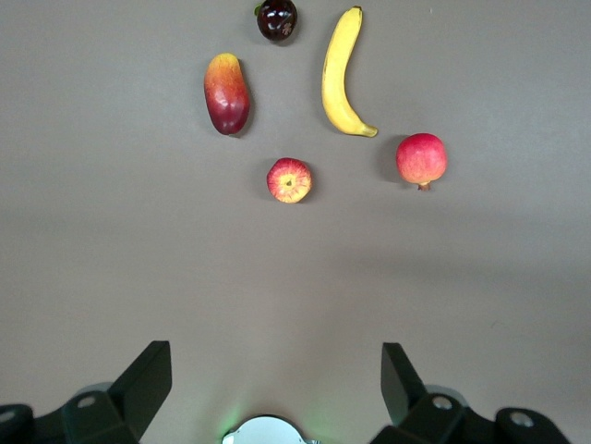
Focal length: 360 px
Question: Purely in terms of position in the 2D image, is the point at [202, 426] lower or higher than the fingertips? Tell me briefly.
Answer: In the 2D image, the point at [202, 426] appears lower than the fingertips.

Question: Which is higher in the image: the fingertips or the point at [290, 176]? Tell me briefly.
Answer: The point at [290, 176] is higher in the image.

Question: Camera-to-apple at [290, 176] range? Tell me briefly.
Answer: Maybe 556 millimeters.

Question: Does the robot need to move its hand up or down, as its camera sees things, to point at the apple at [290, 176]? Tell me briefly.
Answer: I'd say up.

